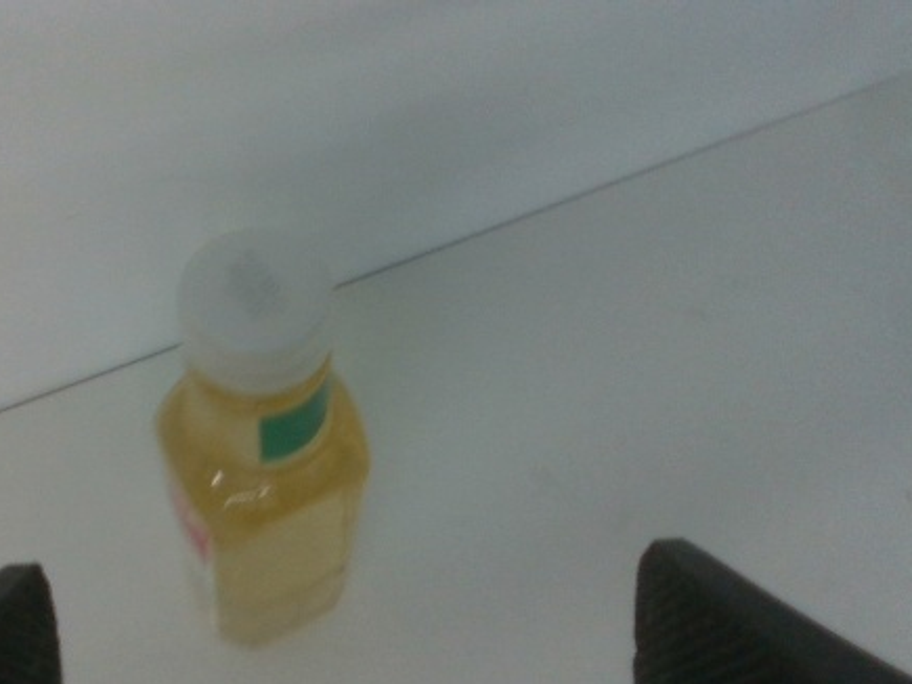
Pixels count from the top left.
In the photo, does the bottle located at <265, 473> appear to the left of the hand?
Yep.
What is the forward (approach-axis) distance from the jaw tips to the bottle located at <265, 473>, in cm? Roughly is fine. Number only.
16
